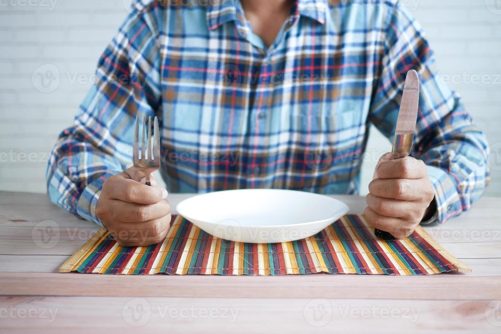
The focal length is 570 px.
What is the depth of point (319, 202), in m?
0.760
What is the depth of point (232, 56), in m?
1.003
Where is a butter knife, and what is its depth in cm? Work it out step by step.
Position in the image: (404, 126)
Endpoints: (383, 238), (415, 71)
Apparent size = √((415 - 383)² + (238 - 71)²) = 170 px
True size ≈ 19.9 cm
Depth = focal length × true size / apparent size = 570 × 19.9 / 170 = 66.7 cm
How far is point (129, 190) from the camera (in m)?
0.666
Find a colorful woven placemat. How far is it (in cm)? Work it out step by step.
Position in the image: (269, 257)
Endpoints: (59, 269), (462, 263)
Apparent size = √((462 - 59)² + (269 - 263)²) = 403 px
True size ≈ 45.4 cm
Depth = focal length × true size / apparent size = 570 × 45.4 / 403 = 64.2 cm
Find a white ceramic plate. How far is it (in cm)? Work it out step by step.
Position in the image: (261, 215)
Endpoints: (177, 212), (344, 213)
Apparent size = √((344 - 177)² + (213 - 212)²) = 167 px
True size ≈ 21.6 cm
Depth = focal length × true size / apparent size = 570 × 21.6 / 167 = 73.7 cm
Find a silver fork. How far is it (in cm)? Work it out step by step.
Position in the image: (147, 149)
Endpoints: (145, 116), (147, 185)
Apparent size = √((147 - 145)² + (185 - 116)²) = 69 px
True size ≈ 8.3 cm
Depth = focal length × true size / apparent size = 570 × 8.3 / 69 = 68.6 cm
